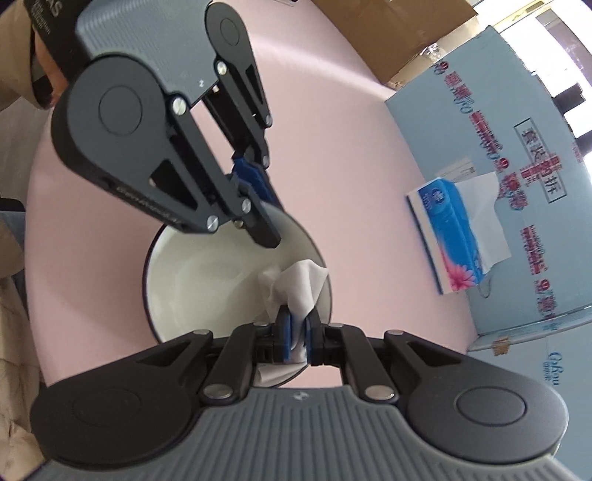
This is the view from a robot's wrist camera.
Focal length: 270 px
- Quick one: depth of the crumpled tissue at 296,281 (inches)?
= 5.2
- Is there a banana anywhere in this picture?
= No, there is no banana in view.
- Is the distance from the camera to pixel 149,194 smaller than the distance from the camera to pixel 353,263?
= Yes.
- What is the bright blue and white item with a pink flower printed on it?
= It is a packet of tissues.
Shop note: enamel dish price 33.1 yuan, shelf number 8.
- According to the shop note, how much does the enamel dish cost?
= 33.1 yuan
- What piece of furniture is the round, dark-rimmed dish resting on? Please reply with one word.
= Table
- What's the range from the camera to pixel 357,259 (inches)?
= 11.0
